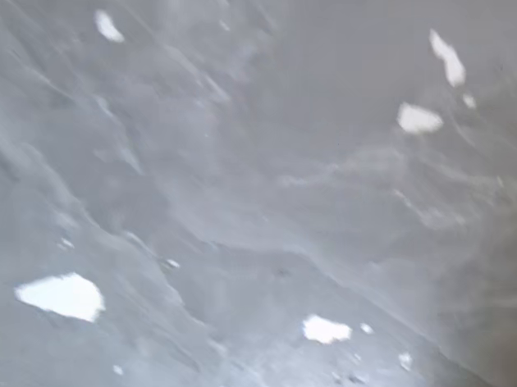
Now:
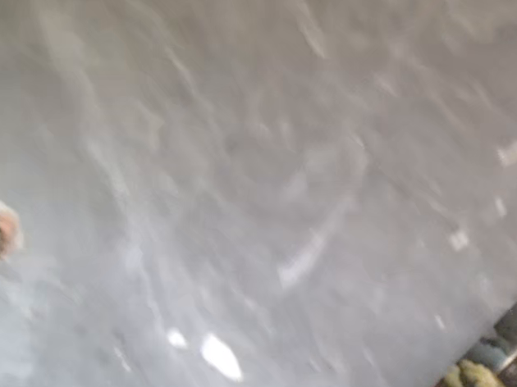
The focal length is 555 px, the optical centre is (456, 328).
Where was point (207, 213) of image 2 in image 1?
out of view
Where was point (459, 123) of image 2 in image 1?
out of view
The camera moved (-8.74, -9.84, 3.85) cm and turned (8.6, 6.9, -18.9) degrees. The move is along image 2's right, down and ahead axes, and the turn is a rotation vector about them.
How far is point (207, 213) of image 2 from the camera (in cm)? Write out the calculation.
Match in image 1: out of view, so can't triangulate
Estimated depth ≈ 10.5 cm
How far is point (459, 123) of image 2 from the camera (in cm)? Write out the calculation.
Match in image 1: out of view, so can't triangulate
Estimated depth ≈ 9.9 cm
